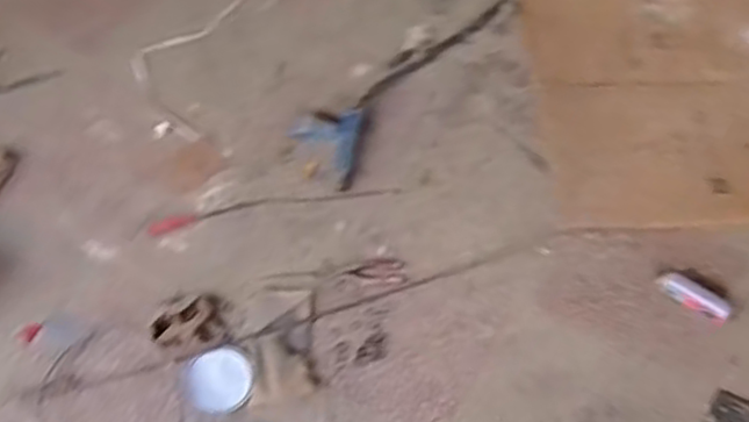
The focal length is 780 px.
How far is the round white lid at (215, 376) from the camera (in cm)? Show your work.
Edges: (184, 380), (255, 380)
Actual size: about 14.6 cm
Size in the image = 255 - 184 = 71 px
Distance = focal length * actual size / size in the image = 780 * 14.6 / 71 = 160.4 cm
